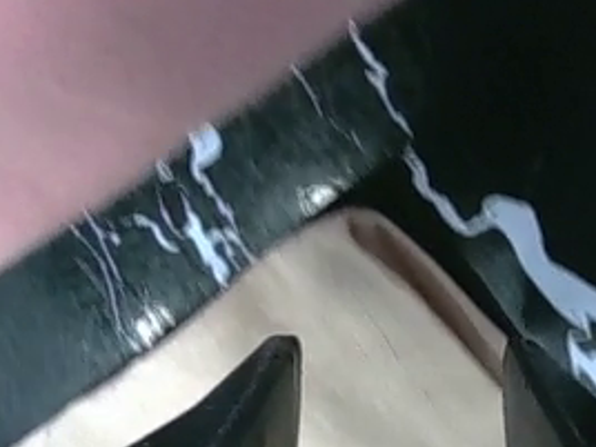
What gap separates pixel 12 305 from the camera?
190mm

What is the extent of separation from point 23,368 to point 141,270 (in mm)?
41

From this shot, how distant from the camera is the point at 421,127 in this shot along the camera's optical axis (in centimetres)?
14.7

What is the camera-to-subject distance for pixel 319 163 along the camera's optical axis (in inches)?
6.10

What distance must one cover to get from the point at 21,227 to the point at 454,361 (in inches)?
3.49

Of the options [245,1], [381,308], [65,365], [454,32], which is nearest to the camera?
[245,1]

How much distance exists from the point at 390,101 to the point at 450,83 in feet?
0.04

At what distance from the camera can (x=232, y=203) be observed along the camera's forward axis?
0.537 ft

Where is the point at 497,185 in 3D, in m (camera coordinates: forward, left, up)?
(0.146, -0.034, 0.006)

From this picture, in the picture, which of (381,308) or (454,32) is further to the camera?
(381,308)

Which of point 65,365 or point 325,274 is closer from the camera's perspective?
point 325,274

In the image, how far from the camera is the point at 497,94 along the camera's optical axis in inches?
5.52

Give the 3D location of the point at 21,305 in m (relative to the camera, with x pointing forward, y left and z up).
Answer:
(0.189, 0.057, -0.017)

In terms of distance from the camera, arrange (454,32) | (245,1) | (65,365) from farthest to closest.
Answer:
1. (65,365)
2. (454,32)
3. (245,1)

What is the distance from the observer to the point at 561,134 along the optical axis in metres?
0.14

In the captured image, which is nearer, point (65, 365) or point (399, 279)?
point (399, 279)

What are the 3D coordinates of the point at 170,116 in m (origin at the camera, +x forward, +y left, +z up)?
(0.082, 0.011, 0.010)

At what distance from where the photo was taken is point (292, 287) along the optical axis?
0.17 m

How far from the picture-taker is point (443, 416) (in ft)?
0.54

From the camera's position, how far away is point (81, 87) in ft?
0.25

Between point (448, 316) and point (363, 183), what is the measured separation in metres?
0.03

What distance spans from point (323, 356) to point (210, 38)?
10.5 centimetres

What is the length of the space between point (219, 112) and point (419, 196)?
0.240ft
